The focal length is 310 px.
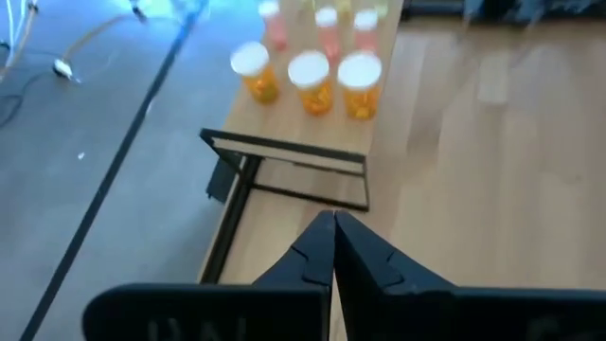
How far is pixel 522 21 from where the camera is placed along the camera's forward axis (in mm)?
560

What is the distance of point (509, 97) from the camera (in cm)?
50.8

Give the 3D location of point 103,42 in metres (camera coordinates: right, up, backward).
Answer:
(-1.440, 0.940, -2.166)

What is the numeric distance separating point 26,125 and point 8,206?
57.6cm

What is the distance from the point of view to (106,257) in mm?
1423

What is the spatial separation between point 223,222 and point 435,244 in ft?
1.063

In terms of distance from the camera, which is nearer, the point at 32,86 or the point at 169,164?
the point at 169,164

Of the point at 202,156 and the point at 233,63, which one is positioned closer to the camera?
the point at 233,63

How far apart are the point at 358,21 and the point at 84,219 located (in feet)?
5.612

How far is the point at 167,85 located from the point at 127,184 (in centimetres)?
65.2

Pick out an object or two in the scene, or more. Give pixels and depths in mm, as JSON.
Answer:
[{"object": "orange bottles", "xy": [312, 80], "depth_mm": 341}]

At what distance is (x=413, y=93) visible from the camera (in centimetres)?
54.9

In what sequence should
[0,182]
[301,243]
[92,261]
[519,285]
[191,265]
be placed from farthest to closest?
[0,182] → [92,261] → [191,265] → [519,285] → [301,243]

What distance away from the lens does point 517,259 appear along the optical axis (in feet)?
1.337

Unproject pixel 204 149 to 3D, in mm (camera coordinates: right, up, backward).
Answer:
(-518, 127, -1583)

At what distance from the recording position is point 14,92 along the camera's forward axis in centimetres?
211.7

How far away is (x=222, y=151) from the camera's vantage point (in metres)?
0.409

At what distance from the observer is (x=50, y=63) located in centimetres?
217.8
